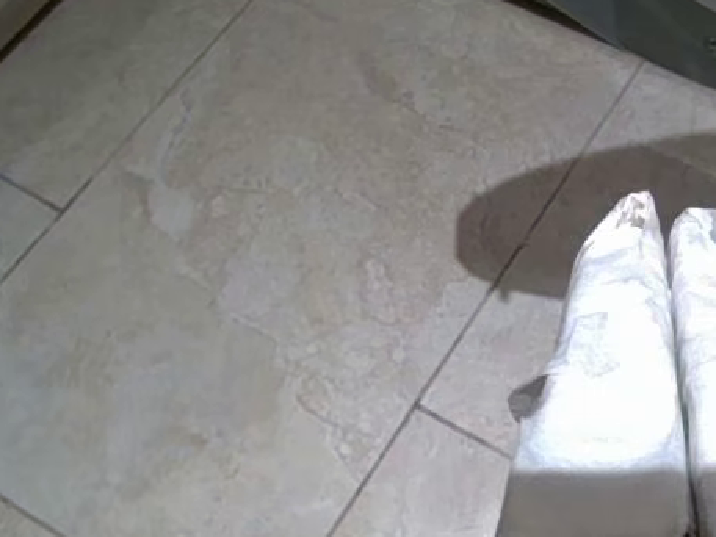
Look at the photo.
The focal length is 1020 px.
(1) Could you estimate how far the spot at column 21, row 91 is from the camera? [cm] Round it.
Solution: It's about 102 cm away.
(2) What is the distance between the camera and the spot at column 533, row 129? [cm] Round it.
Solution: 91 cm or so.
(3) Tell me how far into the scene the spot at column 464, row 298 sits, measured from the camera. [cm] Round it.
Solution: It's roughly 85 cm from the lens.
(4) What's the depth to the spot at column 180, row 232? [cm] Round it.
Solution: It's 93 cm away.
